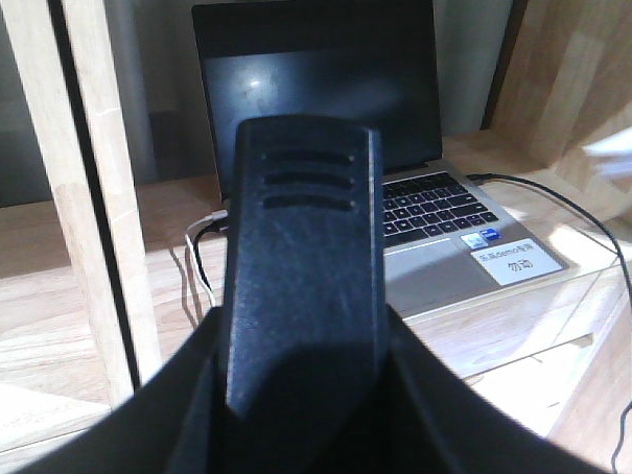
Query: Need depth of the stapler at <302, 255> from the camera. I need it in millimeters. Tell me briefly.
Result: The depth of the stapler at <302, 255> is 97 mm.
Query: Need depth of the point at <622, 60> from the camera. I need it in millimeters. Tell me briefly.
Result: The depth of the point at <622, 60> is 601 mm.
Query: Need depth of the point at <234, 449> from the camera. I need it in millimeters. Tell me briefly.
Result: The depth of the point at <234, 449> is 92 mm.
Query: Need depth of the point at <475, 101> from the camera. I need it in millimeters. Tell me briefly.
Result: The depth of the point at <475, 101> is 851 mm.
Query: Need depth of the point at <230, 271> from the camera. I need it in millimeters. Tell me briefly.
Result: The depth of the point at <230, 271> is 98 mm.
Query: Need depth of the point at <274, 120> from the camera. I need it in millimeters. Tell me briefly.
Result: The depth of the point at <274, 120> is 106 mm.
